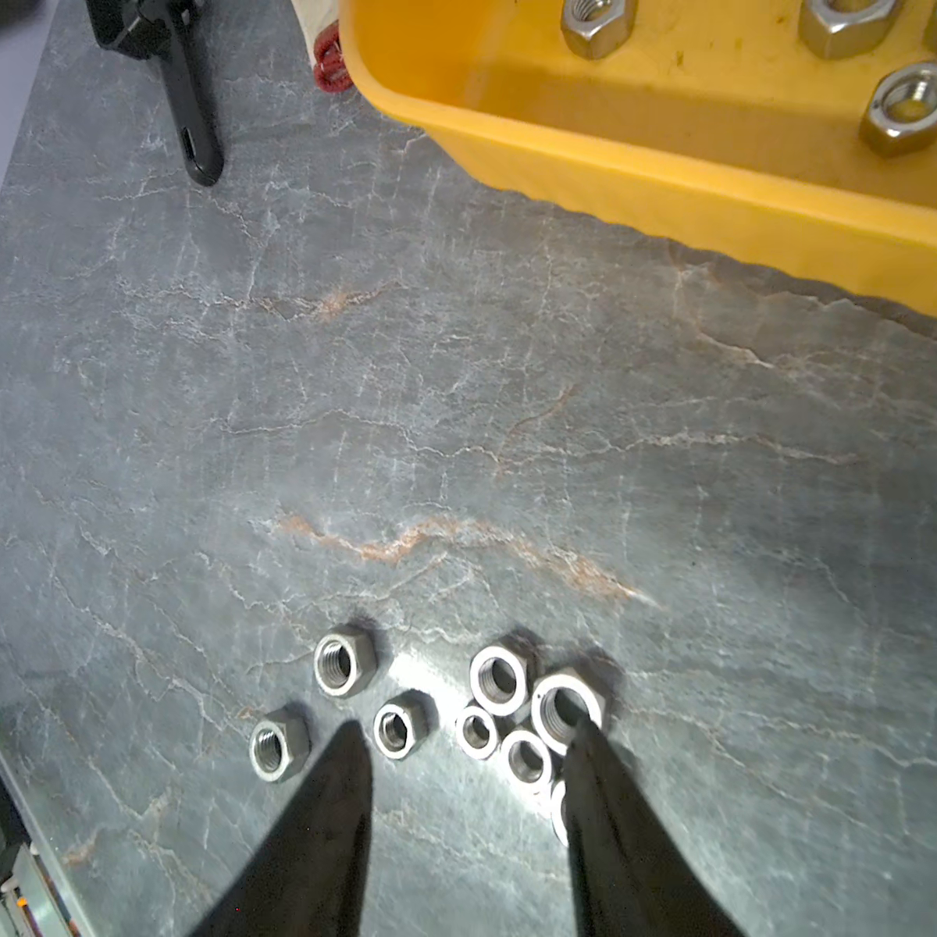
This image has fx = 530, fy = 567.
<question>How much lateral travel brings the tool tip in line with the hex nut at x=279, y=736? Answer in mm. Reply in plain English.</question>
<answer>The TCP must translate sideways to align with the hex nut at x=279, y=736, by 79 mm left.</answer>
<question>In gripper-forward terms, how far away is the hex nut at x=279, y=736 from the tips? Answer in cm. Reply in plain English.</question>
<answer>The remaining forward travel before the fingers are even with the hex nut at x=279, y=736 is 9 cm.</answer>
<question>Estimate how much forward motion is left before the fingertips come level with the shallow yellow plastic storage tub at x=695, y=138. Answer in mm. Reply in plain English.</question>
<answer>In the gripper's forward direction, the gap from the tips to the shallow yellow plastic storage tub at x=695, y=138 measures 137 mm.</answer>
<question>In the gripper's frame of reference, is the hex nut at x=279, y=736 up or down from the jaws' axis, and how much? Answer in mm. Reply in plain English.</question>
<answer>In the end effector's frame, the vertical correction needed to align with the hex nut at x=279, y=736 is 111 mm down.</answer>
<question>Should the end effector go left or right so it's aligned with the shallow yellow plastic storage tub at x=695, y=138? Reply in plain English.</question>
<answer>The shallow yellow plastic storage tub at x=695, y=138 is positioned to the gripper's right.</answer>
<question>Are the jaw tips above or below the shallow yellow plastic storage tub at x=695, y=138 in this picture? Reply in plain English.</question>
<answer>In the picture, the jaw tips are below the shallow yellow plastic storage tub at x=695, y=138.</answer>
